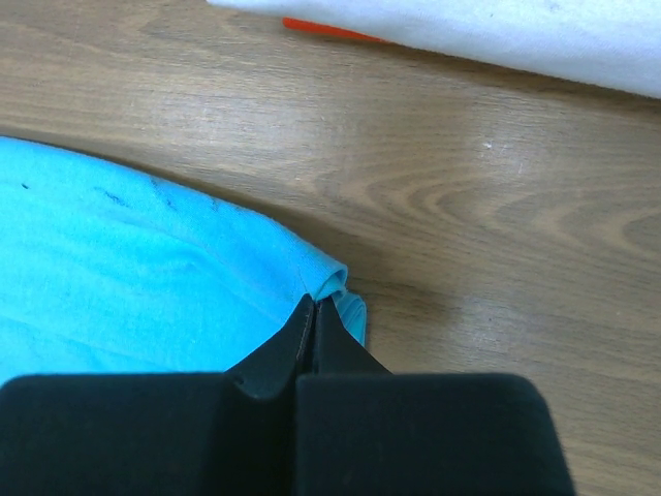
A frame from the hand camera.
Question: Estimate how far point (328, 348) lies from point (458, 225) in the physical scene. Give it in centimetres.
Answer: around 8.9 cm

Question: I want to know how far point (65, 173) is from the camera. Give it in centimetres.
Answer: around 18.3 cm

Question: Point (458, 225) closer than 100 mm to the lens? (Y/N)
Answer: N

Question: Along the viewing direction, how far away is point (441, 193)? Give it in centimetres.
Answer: around 15.8 cm

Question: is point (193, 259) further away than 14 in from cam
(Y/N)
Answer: N

